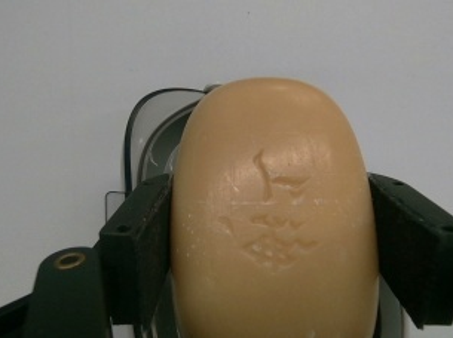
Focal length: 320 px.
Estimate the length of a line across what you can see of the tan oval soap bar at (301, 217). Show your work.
True size ≈ 5.2 cm
Endpoints: (173, 217), (372, 217)
Apparent size = 372 - 173 = 199 px
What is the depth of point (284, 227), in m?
0.077
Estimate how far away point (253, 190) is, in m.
0.080
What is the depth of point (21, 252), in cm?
15.4
